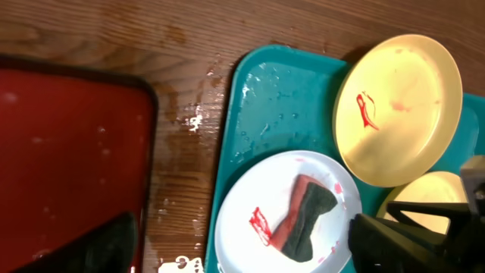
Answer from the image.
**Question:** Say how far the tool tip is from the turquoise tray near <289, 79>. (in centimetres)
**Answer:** 22cm

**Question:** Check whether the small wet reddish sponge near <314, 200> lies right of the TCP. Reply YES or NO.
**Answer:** YES

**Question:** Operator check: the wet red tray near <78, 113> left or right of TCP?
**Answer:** left

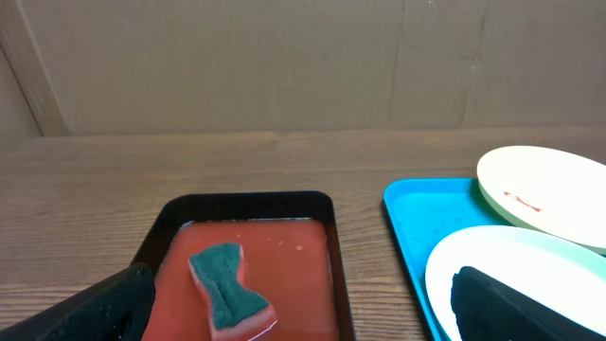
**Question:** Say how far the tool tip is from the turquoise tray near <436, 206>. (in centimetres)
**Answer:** 34cm

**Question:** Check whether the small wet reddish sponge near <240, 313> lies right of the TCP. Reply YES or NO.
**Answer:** NO

